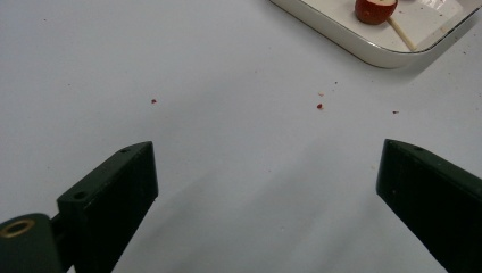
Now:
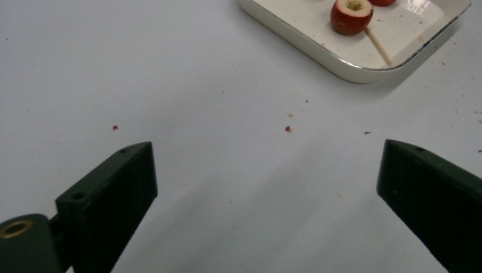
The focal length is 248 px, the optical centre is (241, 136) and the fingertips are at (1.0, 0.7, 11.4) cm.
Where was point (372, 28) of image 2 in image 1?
[395, 19]
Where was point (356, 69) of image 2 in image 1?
[382, 52]
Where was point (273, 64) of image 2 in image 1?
[301, 48]
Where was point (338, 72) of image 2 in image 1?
[364, 57]
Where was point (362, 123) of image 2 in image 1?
[389, 104]
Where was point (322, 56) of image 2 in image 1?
[349, 40]
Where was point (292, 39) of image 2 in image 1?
[320, 25]
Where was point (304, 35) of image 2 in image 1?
[331, 20]
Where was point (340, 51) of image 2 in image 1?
[366, 36]
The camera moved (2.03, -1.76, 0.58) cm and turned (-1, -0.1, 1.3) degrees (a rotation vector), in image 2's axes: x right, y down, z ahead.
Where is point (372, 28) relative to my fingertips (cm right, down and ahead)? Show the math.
In image 1: (395, 19)
Lens distortion: small
With the camera's turn undone = (395, 19) rotated by (1, 0.1, -1.3) degrees = (394, 10)
Disparity in x = 394 - 372 = 22 px
Pixels from centre = 394 - 241 = 153 px
Depth = (focal length * move right - pixels from centre * move ahead) / disparity = (248 * 2.03 - 153 * 0.58) / 22 = (503.44 - 88.74) / 22 = 414.7 / 22 = 18.8 cm
Right of the camera ~ 10.1 cm
Down from the camera ~ -8.3 cm
Offset = (right, down, depth) - fingertips = (10.1, -8.3, 18.8) - (1.0, 0.7, 11.4) = (9.1, -9.0, 7.4) cm
Between the fingers? no
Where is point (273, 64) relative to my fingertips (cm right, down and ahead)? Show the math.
In image 1: (301, 48)
Lens distortion: small
With the camera's turn undone = (301, 48) rotated by (1, 0.1, -1.3) degrees = (300, 42)
Disparity in x = 300 - 273 = 27 px
Pixels from centre = 300 - 241 = 59 px
Depth = (focal length * move right - pixels from centre * move ahead) / disparity = (248 * 2.03 - 59 * 0.58) / 27 = (503.44 - 34.22) / 27 = 469.22 / 27 = 17.4 cm
Right of the camera = (x - centre x) * depth / focal length = (273 - 241) * 17.4 / 248 = 2.2 cm
Down from the camera = (y - centre y) * depth / focal length = (64 - 136) * 17.4 / 248 = -5.1 cm
Offset = (right, down, depth) - fingertips = (2.2, -5.1, 17.4) - (1.0, 0.7, 11.4) = (1.2, -5.8, 6.0) cm
Between the fingers? no
